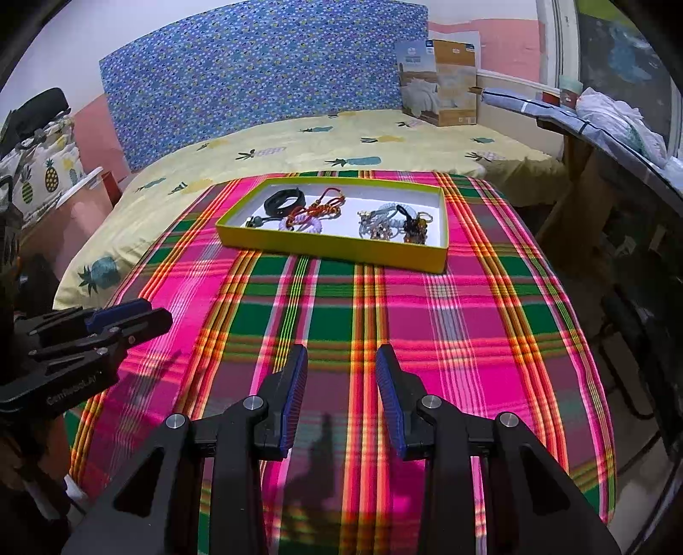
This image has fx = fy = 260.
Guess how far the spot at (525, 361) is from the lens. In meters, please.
0.178 meters.
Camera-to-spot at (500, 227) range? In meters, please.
0.311 meters.
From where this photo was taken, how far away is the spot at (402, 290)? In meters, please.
0.245 meters.
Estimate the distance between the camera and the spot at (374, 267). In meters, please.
0.274 meters.
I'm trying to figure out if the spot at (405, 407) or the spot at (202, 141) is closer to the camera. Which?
The spot at (405, 407).
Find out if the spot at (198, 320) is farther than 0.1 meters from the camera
Yep.
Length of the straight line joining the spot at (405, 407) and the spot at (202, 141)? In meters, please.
1.596 meters.
